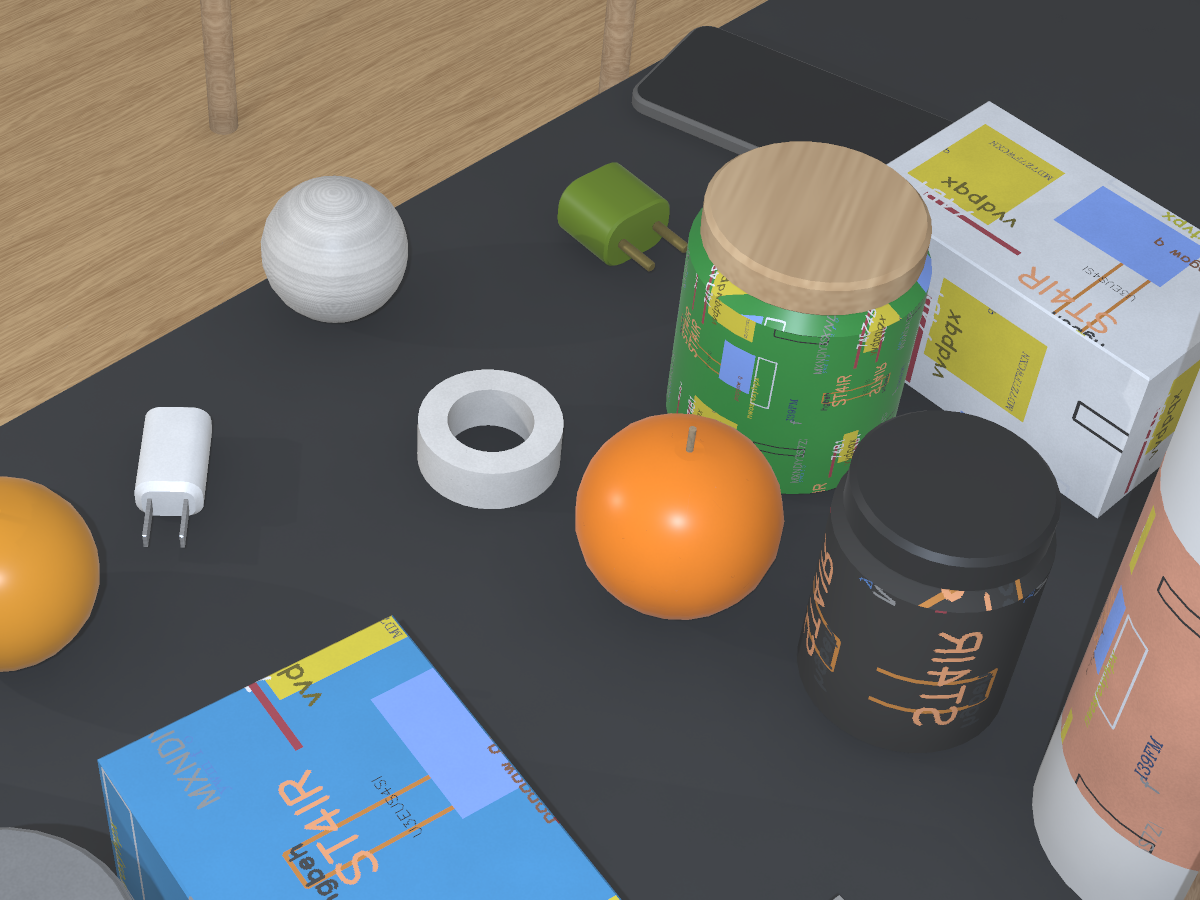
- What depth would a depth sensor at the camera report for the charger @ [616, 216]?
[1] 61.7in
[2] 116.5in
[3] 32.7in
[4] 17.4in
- 3
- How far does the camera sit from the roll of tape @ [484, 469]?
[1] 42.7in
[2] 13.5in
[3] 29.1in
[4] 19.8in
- 3
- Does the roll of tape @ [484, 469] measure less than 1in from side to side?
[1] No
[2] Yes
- 1
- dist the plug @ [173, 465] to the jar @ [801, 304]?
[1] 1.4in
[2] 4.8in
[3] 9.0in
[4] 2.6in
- 3
